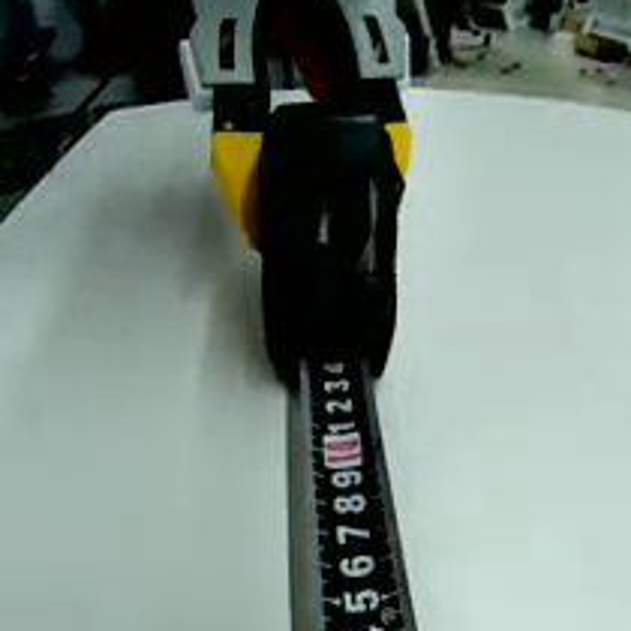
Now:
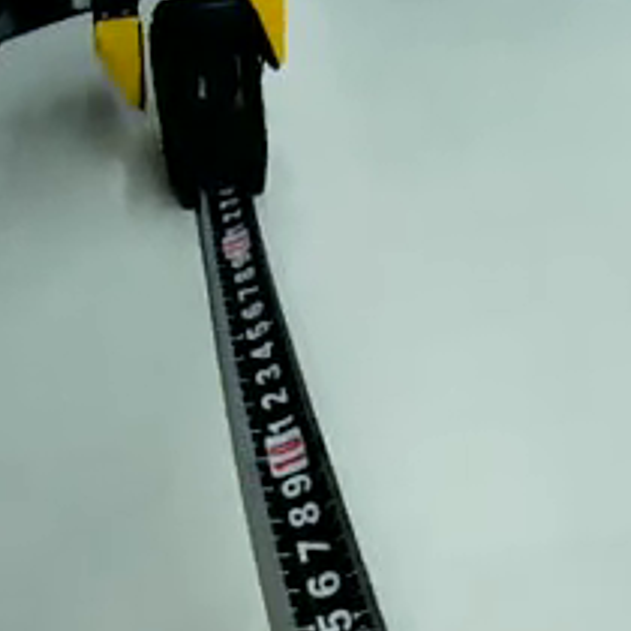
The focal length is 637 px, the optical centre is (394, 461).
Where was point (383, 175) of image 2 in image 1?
[519, 382]
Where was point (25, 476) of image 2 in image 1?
out of view
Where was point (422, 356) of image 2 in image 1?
out of view
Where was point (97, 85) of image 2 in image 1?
[206, 192]
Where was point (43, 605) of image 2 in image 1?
out of view
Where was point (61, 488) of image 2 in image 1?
out of view
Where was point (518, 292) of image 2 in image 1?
out of view
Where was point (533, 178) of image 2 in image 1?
out of view
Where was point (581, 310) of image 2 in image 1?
out of view
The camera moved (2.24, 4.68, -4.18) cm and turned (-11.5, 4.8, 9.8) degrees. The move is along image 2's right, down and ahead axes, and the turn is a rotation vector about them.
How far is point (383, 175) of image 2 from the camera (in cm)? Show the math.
Same point in image 1: (519, 382)
Lens distortion: too large to triangulate
Depth ≈ 26.1 cm
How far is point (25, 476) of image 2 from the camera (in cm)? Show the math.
Same point in image 1: out of view, so can't triangulate
Depth ≈ 17.9 cm
